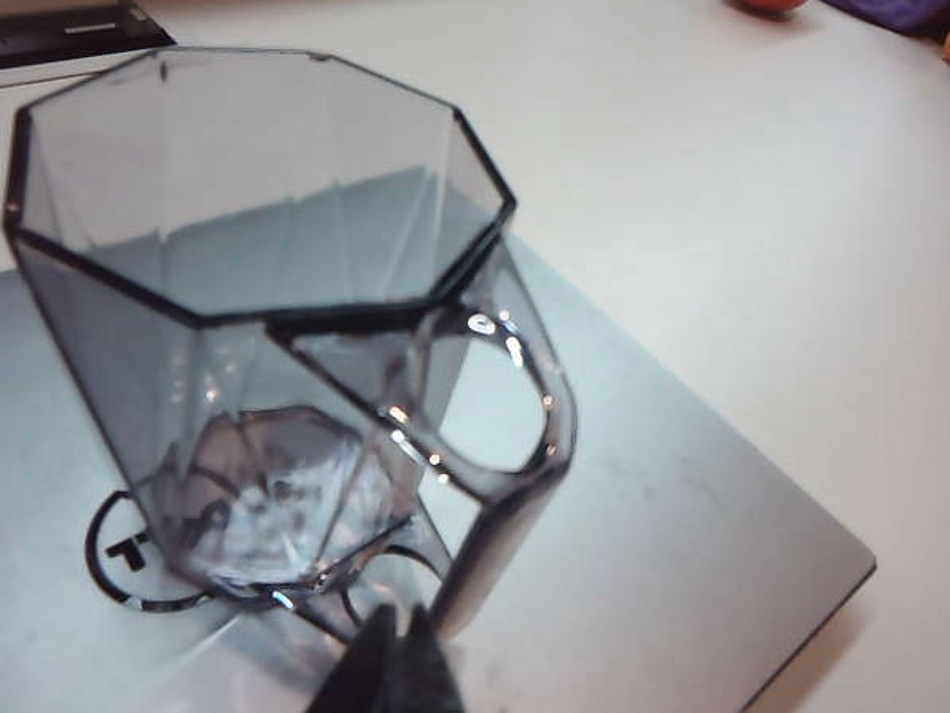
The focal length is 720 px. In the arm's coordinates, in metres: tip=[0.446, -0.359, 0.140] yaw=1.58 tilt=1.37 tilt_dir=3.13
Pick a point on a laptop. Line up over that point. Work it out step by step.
Laptop: pixel (667, 548)
Where the gripper would land: below the picture
Error right in the picture ≈ 0.076 m
Error up in the picture ≈ 0.070 m
Picture right, in the arm's axes = (cos(yaw), sin(yaw)) = (cos(1.58), sin(1.58)) = (-0.009, 1.000)
Picture up, in the arm's axes = (-sin(yaw), cos(yaw)) = (-1.000, -0.009)
Move = error right * picture right + error up * picture up = 0.076 * (-0.009, 1.000) + 0.070 * (-1.000, -0.009) = (-0.071, 0.075) m
Target = tip + move = (0.446, -0.359) + (-0.071, 0.075) = (0.375, -0.284) m
Distance to move = sqrt((-0.071)^2 + 0.075^2) = 0.103 m
Already lined up (within 0.02 m)? 0.103 >= 0.02, so no
